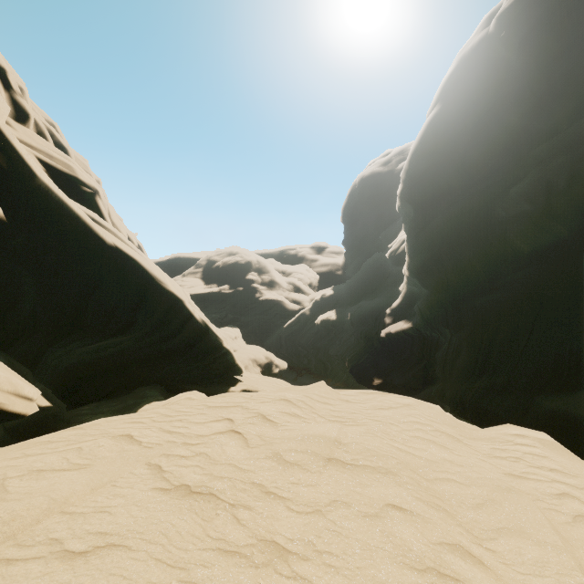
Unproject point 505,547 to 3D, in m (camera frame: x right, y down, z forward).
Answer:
(1.91, 2.28, 2.61)

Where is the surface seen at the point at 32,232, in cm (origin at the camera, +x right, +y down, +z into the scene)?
(-721, -166, 811)

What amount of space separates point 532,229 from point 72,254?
2372 centimetres

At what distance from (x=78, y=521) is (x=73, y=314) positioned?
30.2ft

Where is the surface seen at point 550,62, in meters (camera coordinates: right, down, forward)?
(15.02, -13.32, 16.95)

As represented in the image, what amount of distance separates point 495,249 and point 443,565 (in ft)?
77.5

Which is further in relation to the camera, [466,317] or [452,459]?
[466,317]

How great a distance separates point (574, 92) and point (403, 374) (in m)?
26.2

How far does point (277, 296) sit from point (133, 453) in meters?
63.9

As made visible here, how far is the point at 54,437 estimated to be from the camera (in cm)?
341

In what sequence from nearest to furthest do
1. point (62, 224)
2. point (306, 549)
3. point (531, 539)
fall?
point (306, 549)
point (531, 539)
point (62, 224)

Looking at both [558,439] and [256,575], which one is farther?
[558,439]

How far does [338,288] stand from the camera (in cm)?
6556

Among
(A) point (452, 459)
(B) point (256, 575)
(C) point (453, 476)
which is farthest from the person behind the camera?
(A) point (452, 459)

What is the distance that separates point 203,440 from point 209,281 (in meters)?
59.6

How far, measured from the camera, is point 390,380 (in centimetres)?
3288

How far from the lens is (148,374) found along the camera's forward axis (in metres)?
13.8

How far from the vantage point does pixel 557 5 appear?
1628 centimetres

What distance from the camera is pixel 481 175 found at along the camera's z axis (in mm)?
23172

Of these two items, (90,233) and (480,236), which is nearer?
(90,233)

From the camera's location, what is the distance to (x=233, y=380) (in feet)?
53.2

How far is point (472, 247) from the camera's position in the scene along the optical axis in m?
22.4

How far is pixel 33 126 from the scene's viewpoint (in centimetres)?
1185
